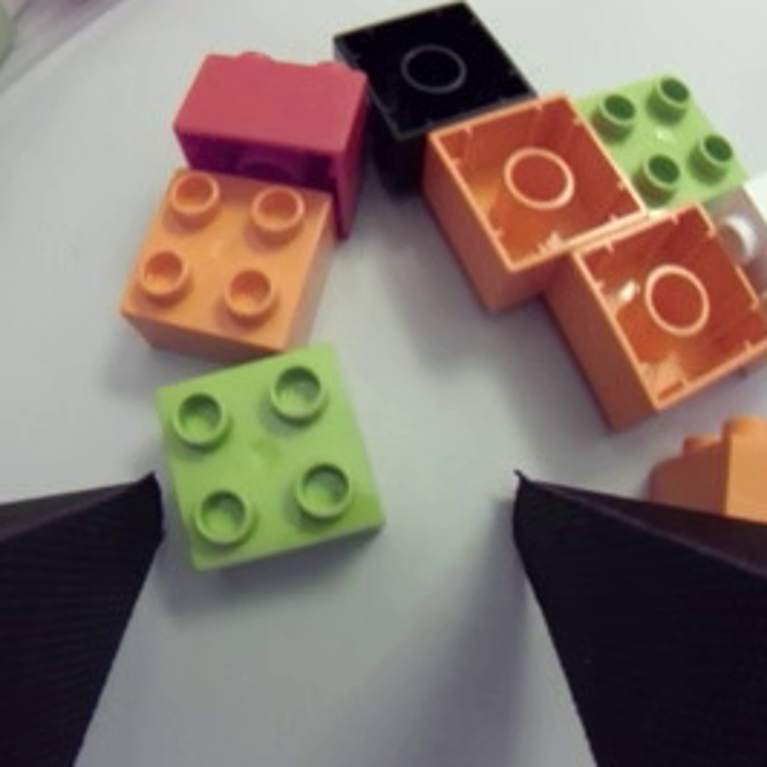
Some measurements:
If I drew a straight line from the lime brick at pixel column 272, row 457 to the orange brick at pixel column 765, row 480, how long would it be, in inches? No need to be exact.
3 in
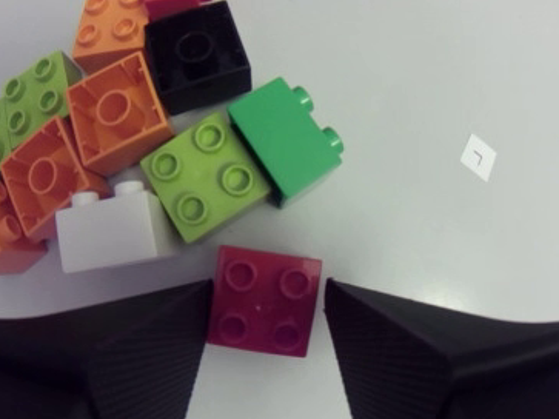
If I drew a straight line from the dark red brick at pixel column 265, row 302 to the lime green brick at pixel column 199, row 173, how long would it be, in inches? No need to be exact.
2 in
